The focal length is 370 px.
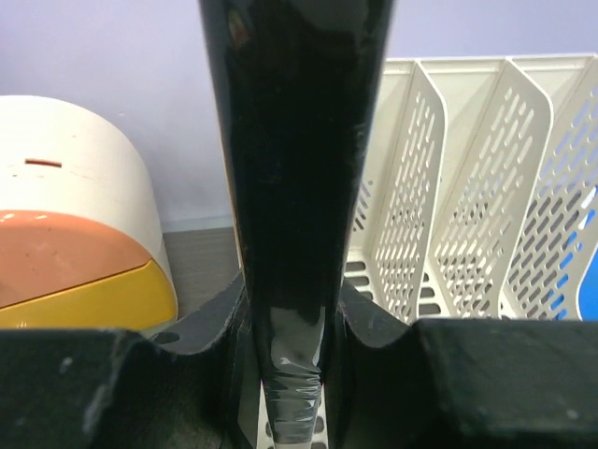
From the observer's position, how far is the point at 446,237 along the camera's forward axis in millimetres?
455

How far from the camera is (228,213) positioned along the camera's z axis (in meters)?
0.569

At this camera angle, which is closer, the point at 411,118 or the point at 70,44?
the point at 411,118

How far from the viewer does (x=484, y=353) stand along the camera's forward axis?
0.108 ft

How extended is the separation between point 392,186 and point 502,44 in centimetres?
22.9

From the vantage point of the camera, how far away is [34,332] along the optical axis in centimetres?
3.4

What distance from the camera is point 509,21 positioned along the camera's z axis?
1.364 feet

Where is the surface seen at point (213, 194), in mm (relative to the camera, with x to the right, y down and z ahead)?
(-128, -48, 544)

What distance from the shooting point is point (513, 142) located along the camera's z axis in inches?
12.27

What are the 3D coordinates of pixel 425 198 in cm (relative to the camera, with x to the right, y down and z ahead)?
(10.6, -2.3, 31.0)

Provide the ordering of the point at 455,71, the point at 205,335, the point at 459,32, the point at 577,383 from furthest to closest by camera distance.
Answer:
the point at 459,32, the point at 455,71, the point at 205,335, the point at 577,383

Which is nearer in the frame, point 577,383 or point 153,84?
point 577,383

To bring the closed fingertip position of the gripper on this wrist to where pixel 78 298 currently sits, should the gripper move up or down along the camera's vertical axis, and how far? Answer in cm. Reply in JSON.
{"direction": "down", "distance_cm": 3.7}

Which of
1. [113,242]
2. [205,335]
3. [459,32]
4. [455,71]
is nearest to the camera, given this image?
[205,335]

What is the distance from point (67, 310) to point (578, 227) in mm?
454

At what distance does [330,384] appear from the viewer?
9.8 cm

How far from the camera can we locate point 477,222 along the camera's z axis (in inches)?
15.01

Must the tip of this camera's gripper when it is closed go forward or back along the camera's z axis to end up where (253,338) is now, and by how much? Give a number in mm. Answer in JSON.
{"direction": "back", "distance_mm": 51}

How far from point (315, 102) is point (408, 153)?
1.025ft

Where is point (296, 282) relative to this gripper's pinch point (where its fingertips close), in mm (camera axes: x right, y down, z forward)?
(3, -6, -67)

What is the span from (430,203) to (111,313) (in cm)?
27.8

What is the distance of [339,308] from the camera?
9.5cm

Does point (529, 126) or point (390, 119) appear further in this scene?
point (390, 119)

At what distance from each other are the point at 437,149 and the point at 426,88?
0.053m

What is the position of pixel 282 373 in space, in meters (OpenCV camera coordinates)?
(-0.005, 0.045, 0.113)

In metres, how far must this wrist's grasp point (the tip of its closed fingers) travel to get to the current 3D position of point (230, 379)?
0.079

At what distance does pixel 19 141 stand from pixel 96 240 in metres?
0.105
